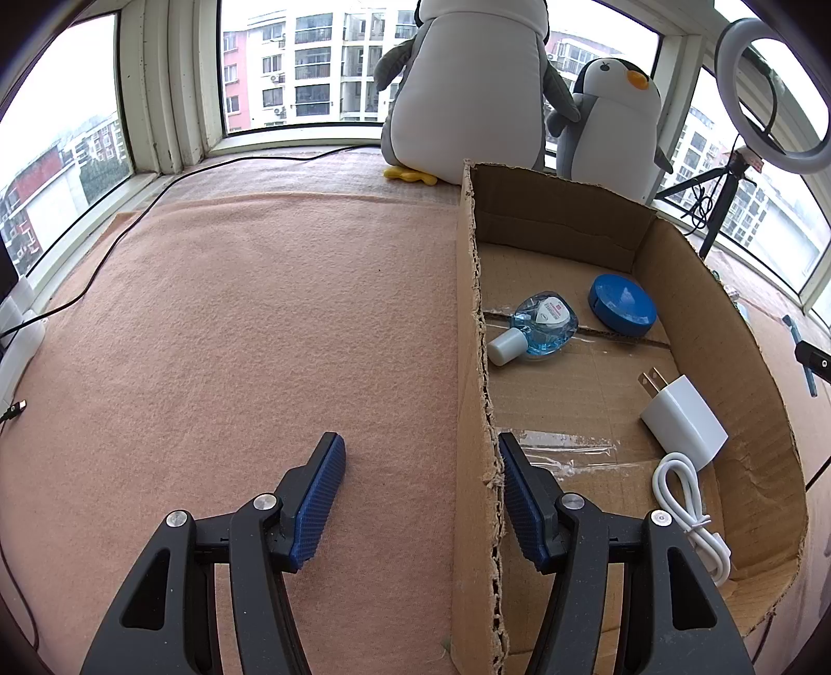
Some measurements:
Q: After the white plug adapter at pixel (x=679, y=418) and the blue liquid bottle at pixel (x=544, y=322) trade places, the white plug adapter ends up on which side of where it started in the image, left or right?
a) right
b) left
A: b)
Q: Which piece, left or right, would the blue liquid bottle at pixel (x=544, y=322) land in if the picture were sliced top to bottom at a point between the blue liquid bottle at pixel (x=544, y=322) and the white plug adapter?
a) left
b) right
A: a)
